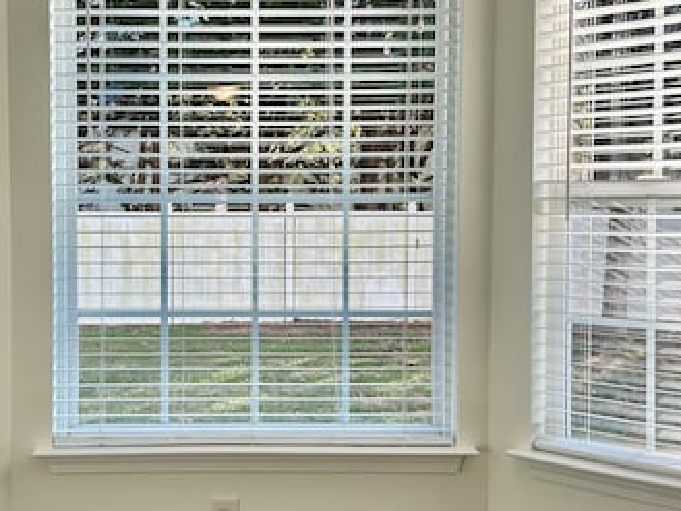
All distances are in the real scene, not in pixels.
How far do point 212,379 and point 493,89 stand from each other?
1237 millimetres

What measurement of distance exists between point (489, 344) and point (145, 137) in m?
1.23

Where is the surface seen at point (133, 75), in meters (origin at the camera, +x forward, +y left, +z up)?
(2.51, 0.62, 0.54)

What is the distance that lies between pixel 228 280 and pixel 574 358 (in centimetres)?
105

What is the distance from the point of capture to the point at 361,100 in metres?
2.60

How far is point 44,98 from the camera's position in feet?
8.15

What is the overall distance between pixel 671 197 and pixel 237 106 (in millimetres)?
1246

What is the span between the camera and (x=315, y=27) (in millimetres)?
2557

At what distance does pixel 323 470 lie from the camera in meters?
2.63

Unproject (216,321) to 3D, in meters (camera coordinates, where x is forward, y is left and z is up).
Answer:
(2.62, 0.39, -0.21)

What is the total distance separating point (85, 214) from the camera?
99.8 inches

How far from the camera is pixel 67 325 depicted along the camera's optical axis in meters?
2.55

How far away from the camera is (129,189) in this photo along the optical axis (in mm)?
2537

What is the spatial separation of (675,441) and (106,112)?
6.13 feet

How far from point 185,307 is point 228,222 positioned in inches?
11.6

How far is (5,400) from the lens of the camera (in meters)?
2.51

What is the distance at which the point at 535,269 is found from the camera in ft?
8.54

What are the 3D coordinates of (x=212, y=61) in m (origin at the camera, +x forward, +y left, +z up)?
(2.53, 0.39, 0.59)
